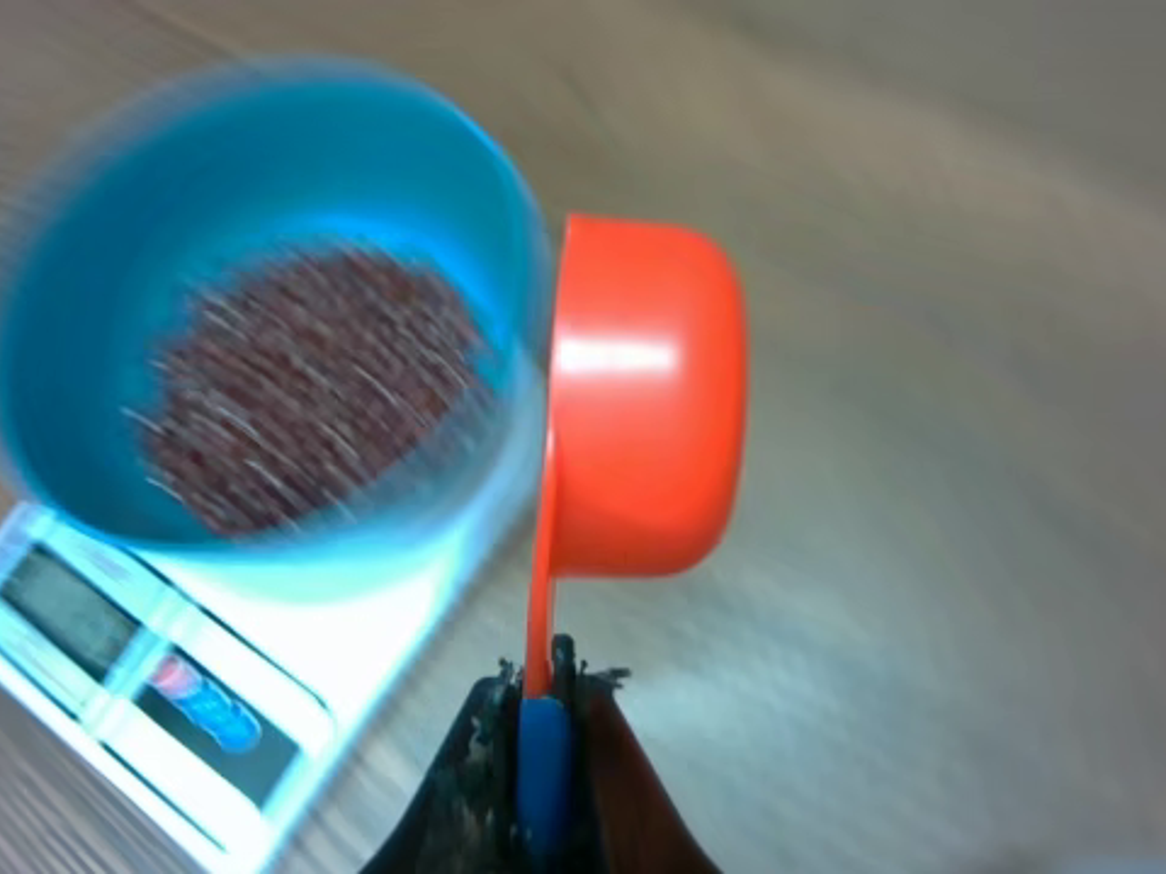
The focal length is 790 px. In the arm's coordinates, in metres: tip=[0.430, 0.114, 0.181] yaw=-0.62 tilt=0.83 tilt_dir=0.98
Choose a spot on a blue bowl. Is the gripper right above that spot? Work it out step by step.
Blue bowl: at (275, 156)
Going straight down, the gripper lands at: (585, 752)
Gap right in the picture ≈ -0.108 m
Gap up in the picture ≈ 0.194 m
Picture right, in the arm's axes = (cos(yaw), sin(yaw)) = (cos(-0.62), sin(-0.62)) = (0.814, -0.581)
Picture up, in the arm's axes = (-sin(yaw), cos(yaw)) = (0.581, 0.814)
Move = gap right × picture right + gap up × picture up = -0.108 × (0.814, -0.581) + 0.194 × (0.581, 0.814) = (0.025, 0.221) m
New position = tip + move = (0.430, 0.114) + (0.025, 0.221) = (0.455, 0.335) m
Length of the move = √(0.025² + 0.221²) = 0.222 m
Lined up (within 0.02 m)? 0.222 ≥ 0.02, so no
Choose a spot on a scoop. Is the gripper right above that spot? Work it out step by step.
Scoop: at (649, 350)
Going straight down, the gripper lands at: (585, 752)
Gap right in the picture ≈ 0.011 m
Gap up in the picture ≈ 0.046 m
Picture right, in the arm's axes = (cos(yaw), sin(yaw)) = (cos(-0.62), sin(-0.62)) = (0.814, -0.581)
Picture up, in the arm's axes = (-sin(yaw), cos(yaw)) = (0.581, 0.814)
Move = gap right × picture right + gap up × picture up = 0.011 × (0.814, -0.581) + 0.046 × (0.581, 0.814) = (0.036, 0.031) m
New position = tip + move = (0.430, 0.114) + (0.036, 0.031) = (0.466, 0.145) m
Length of the move = √(0.036² + 0.031²) = 0.048 m
Lined up (within 0.02 m)? 0.048 ≥ 0.02, so no
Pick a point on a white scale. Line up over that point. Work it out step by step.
White scale: at (200, 680)
Going straight down, the gripper lands at: (585, 752)
Gap right in the picture ≈ -0.131 m
Gap up in the picture ≈ 0.022 m
Picture right, in the arm's axes = (cos(yaw), sin(yaw)) = (cos(-0.62), sin(-0.62)) = (0.814, -0.581)
Picture up, in the arm's axes = (-sin(yaw), cos(yaw)) = (0.581, 0.814)
Move = gap right × picture right + gap up × picture up = -0.131 × (0.814, -0.581) + 0.022 × (0.581, 0.814) = (-0.094, 0.094) m
New position = tip + move = (0.430, 0.114) + (-0.094, 0.094) = (0.336, 0.208) m
Length of the move = √((-0.094)² + 0.094²) = 0.133 m
Lined up before the move (within 0.02 m)? 0.133 ≥ 0.02, so no
